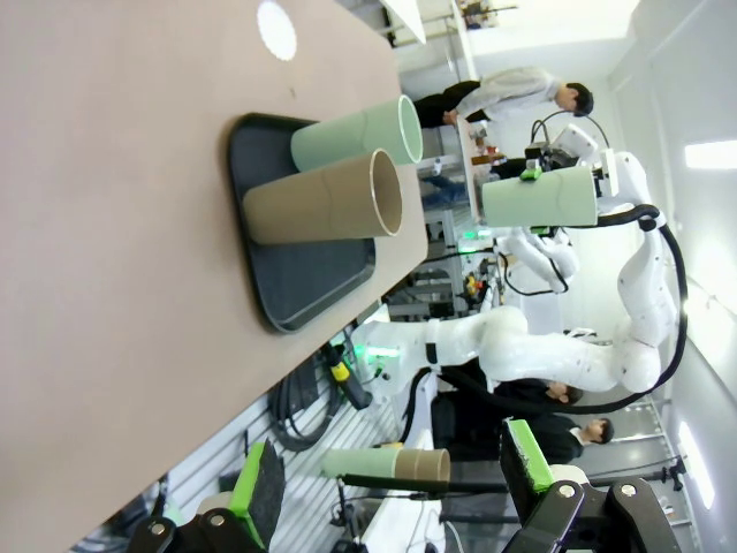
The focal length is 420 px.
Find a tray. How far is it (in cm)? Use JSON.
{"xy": [297, 279], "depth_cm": 52.8}
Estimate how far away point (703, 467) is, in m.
2.23
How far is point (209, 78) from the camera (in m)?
0.39
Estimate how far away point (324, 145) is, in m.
0.51
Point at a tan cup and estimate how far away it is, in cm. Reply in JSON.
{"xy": [349, 198], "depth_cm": 37.4}
